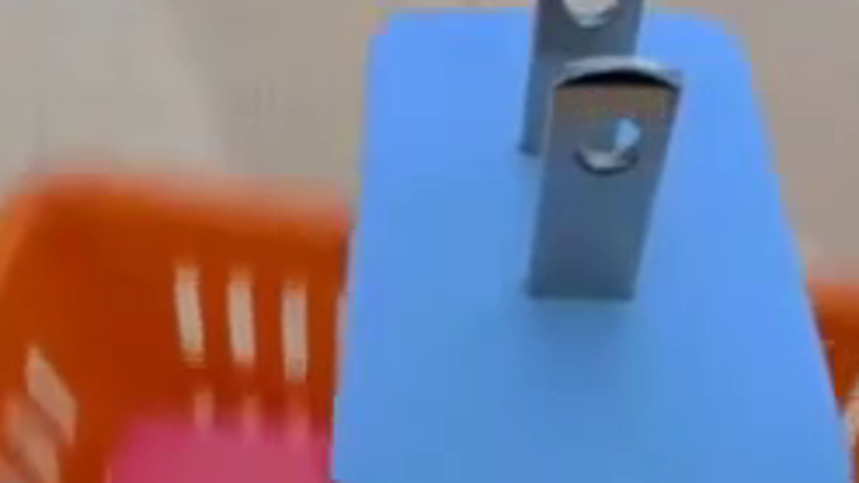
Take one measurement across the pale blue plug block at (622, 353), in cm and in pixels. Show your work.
Physical span ≈ 2.7 cm
Edge pixels: (347, 343), (823, 362)
Apparent span = √((823 − 347)² + (362 − 343)²) = 476 px
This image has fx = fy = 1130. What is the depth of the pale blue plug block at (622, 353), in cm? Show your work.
Depth = focal length × physical span ÷ apparent span = 1130 × 2.7 ÷ 476 = 6.4 cm
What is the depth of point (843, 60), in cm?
22.9
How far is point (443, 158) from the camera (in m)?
0.075
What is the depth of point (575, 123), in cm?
6.1
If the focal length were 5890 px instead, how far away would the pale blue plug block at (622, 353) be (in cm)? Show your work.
Depth = focal length × physical span ÷ apparent span = 5890 × 2.7 ÷ 476 = 33.4 cm
